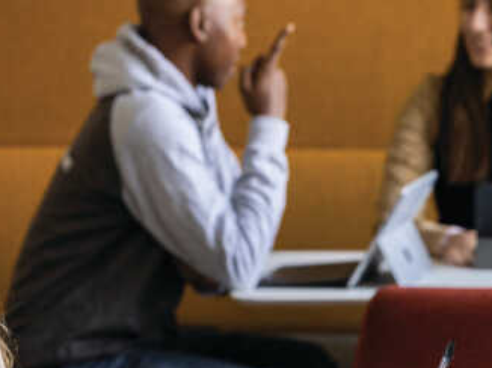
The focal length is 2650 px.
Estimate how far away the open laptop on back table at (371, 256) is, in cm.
480.9
